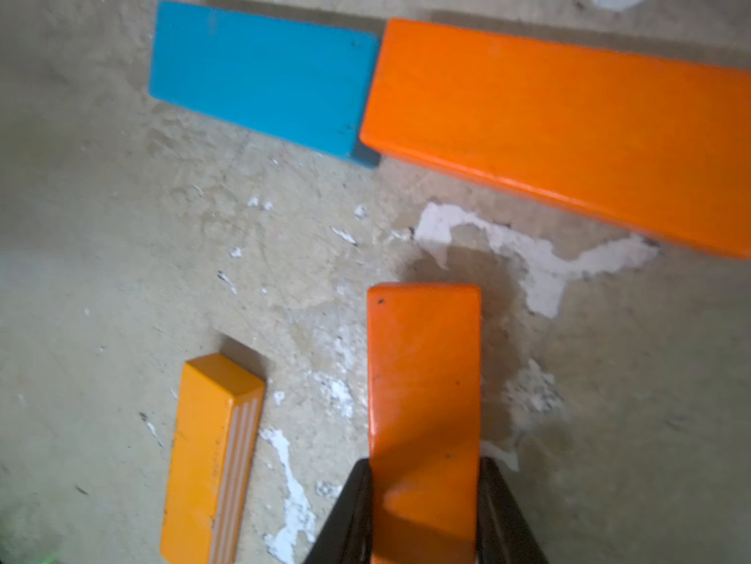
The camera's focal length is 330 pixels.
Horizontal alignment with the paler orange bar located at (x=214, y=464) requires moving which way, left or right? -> Left.
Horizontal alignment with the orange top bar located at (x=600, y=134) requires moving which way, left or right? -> Right.
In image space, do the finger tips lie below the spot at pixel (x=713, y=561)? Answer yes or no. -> No.
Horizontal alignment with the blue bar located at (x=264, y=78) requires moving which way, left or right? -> Left.
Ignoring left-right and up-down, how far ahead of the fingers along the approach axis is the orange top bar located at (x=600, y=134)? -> 1.0 centimetres.
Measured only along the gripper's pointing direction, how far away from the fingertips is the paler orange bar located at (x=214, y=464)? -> 1.8 centimetres.
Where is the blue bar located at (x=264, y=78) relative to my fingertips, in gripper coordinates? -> Left by 4.7 centimetres / up by 9.6 centimetres / forward by 4.9 centimetres.
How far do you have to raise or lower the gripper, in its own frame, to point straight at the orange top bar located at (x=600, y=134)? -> Up by 8.4 centimetres.
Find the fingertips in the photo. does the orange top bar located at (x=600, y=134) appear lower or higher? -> Higher.
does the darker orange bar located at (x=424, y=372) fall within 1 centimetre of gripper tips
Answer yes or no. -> No.
